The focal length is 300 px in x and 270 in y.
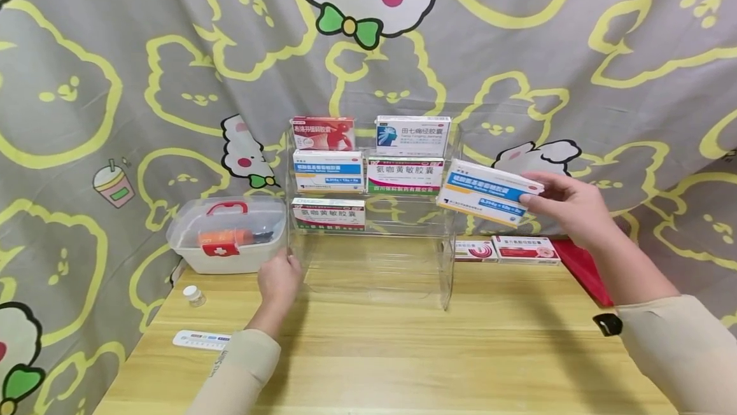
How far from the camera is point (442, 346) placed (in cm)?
53.3

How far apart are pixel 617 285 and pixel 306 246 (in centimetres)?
58.7

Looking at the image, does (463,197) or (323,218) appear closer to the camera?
(463,197)

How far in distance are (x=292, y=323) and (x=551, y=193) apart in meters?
0.51

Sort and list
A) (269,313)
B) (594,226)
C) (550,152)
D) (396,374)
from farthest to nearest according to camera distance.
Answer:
1. (550,152)
2. (396,374)
3. (269,313)
4. (594,226)

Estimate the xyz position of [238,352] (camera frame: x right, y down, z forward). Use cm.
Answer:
(-16.9, 20.8, 37.9)

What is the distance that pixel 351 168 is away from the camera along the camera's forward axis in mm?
537

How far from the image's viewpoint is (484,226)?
74.5cm

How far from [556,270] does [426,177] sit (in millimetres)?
386

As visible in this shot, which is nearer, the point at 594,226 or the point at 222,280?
the point at 594,226

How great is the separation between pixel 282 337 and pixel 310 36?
0.57 m

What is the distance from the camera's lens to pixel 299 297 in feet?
1.99

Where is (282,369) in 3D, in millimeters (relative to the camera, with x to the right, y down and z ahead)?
(-147, 306, 497)

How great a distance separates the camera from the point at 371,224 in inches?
28.89

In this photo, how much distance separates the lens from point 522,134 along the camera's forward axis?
0.55 m

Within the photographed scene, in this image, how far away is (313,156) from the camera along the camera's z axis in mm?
530

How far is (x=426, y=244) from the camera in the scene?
0.74 meters

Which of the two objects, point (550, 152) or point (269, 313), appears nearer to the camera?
point (269, 313)

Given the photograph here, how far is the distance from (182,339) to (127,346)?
0.10m

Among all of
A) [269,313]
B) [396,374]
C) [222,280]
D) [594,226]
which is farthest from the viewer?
[222,280]

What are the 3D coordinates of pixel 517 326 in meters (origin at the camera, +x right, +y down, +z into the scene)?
(0.282, 0.249, 0.561)

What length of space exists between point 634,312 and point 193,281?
75.9cm

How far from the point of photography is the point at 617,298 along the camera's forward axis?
1.151ft
